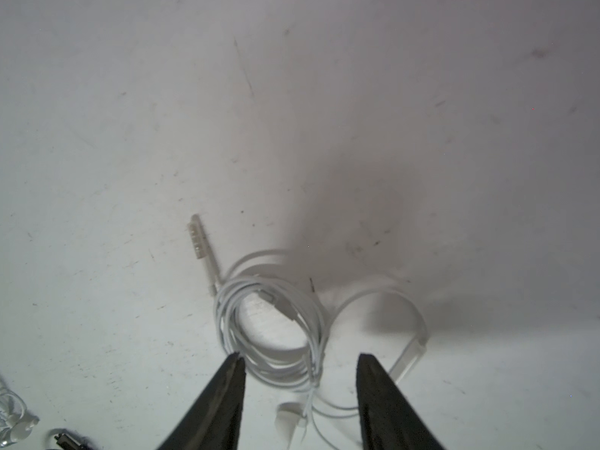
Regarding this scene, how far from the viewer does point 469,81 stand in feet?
0.245

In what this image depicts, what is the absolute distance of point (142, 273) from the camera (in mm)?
127

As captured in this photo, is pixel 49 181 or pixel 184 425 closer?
pixel 184 425

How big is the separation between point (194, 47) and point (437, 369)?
0.487 feet

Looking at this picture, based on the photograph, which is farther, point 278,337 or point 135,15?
point 278,337

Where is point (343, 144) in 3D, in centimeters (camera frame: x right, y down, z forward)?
(1.5, -2.6, 8.8)

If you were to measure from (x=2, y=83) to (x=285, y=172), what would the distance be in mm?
135

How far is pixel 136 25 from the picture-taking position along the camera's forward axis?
9.1 centimetres

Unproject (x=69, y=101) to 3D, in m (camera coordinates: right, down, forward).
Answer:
(-0.099, -0.049, 0.107)

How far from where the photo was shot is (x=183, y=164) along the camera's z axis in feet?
0.340

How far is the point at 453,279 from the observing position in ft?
0.307

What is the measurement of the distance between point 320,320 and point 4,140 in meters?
0.172

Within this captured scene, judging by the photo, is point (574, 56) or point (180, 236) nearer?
point (574, 56)

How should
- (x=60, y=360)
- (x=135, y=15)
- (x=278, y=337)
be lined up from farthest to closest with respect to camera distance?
1. (x=60, y=360)
2. (x=278, y=337)
3. (x=135, y=15)

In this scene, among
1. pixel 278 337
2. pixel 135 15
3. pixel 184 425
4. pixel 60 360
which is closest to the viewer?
pixel 184 425

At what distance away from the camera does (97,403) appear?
17.5cm

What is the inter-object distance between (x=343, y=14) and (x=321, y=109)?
0.025 meters

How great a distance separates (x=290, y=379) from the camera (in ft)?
0.387

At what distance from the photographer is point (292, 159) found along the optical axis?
93 mm

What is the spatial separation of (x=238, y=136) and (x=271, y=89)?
2.0 cm

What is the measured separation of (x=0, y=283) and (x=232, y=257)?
0.551 feet

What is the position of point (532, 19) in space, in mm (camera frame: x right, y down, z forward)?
(61, -51, 68)

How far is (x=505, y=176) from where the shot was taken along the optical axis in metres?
0.080
